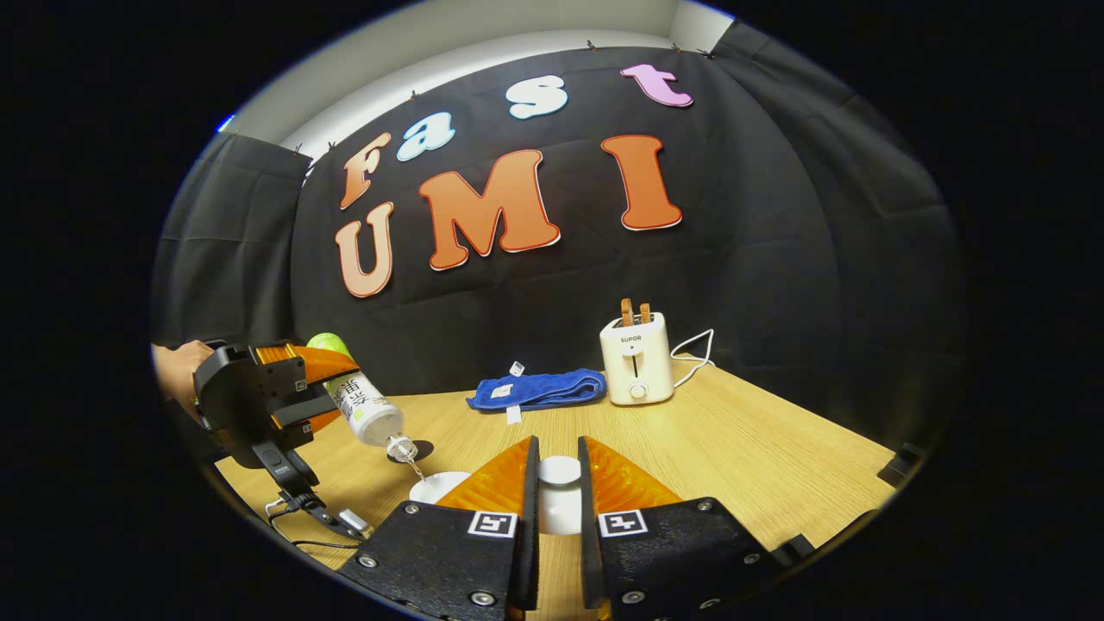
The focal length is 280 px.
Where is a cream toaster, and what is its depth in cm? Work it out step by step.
Location: (637, 358)
Edge pixels: (603, 356), (669, 347)
Size in pixels = sqrt((669 - 603)^2 + (356 - 347)^2) = 67 px
Actual size: about 10.8 cm
Distance = focal length * actual size / size in pixels = 280 * 10.8 / 67 = 45.1 cm
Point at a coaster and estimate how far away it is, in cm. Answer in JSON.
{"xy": [426, 448], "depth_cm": 37.8}
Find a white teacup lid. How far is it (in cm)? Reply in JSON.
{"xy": [561, 468], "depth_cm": 11.4}
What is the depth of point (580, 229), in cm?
59.2
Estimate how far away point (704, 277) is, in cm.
56.5
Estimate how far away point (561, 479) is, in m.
0.105
